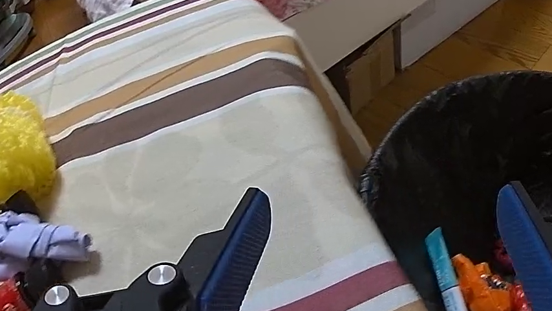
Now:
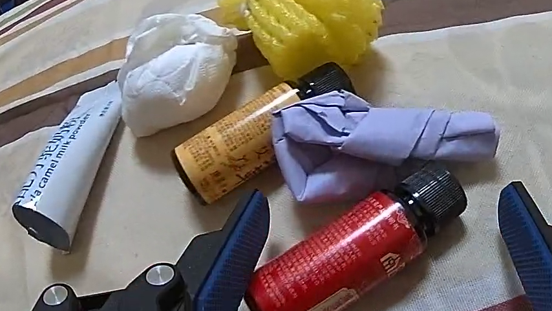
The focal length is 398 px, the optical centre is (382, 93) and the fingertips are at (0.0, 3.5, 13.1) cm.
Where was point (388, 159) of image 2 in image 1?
[22, 257]
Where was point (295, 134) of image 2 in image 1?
out of view
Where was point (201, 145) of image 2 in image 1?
out of view
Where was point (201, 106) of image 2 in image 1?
out of view
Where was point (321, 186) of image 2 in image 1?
out of view
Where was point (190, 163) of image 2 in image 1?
out of view
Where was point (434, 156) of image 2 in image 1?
[45, 256]
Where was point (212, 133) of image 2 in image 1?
out of view
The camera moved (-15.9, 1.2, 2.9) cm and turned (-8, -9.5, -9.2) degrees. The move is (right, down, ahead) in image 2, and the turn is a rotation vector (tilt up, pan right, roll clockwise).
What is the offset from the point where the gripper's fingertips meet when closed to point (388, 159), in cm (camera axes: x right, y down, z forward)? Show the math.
Match in image 1: (22, 257)
Lens distortion: too large to triangulate
Depth by eye ≈ 12.0 cm
Right of the camera = (x - centre x) · depth / focal length = (388 - 382) · 12.0 / 398 = 0.2 cm
Down from the camera = (y - centre y) · depth / focal length = (159 - 93) · 12.0 / 398 = 2.0 cm
Offset = (right, down, depth) - fingertips = (0.2, 2.0, 12.0) - (0.0, 3.5, 13.1) = (0.2, -1.5, -1.1) cm
Is that point where the fingertips would close? maybe
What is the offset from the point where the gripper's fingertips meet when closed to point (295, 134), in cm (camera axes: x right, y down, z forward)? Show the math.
Match in image 1: out of view, so can't triangulate
Depth by eye ≈ 11.7 cm
Right of the camera = (x - centre x) · depth / focal length = (295 - 382) · 11.7 / 398 = -2.6 cm
Down from the camera = (y - centre y) · depth / focal length = (134 - 93) · 11.7 / 398 = 1.2 cm
Offset = (right, down, depth) - fingertips = (-2.6, 1.2, 11.7) - (0.0, 3.5, 13.1) = (-2.6, -2.3, -1.4) cm
Is that point where the fingertips would close? no
